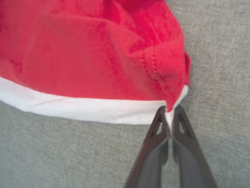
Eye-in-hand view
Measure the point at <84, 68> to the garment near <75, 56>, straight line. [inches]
~0.4 inches
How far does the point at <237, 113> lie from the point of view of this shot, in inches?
~3.6 inches
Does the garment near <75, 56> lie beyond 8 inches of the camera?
no
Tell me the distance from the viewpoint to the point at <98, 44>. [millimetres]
~113 millimetres
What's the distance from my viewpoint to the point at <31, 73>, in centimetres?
~14.3 centimetres
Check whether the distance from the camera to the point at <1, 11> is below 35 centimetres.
yes
